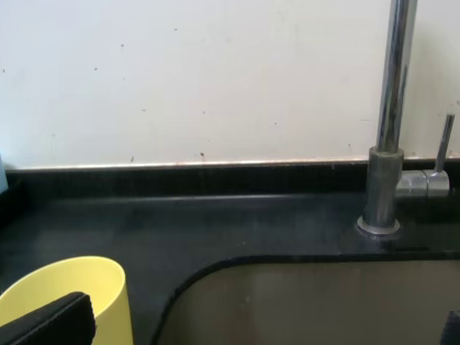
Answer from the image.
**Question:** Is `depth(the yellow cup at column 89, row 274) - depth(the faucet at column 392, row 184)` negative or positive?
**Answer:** negative

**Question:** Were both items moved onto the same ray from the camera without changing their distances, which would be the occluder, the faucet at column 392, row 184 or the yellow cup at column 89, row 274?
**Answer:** the yellow cup

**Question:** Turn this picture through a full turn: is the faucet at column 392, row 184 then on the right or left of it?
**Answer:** right

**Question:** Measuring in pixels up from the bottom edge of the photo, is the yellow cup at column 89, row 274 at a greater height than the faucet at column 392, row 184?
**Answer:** no

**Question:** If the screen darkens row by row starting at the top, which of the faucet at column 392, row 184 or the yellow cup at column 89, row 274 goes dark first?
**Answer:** the faucet

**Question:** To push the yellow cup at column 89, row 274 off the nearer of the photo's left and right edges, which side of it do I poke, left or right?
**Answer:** right

